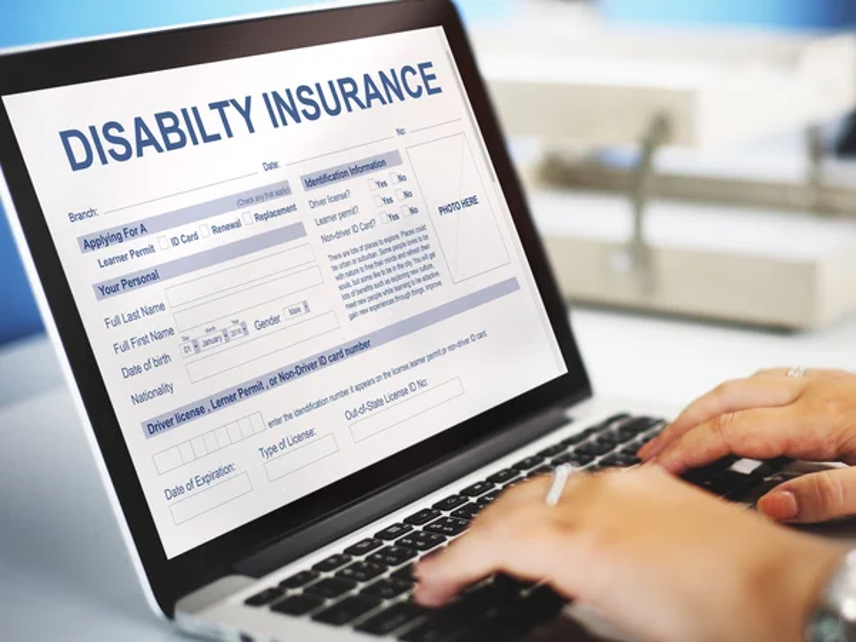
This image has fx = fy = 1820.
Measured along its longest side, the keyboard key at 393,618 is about 0.7 inches.
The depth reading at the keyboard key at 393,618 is 18.6 inches.
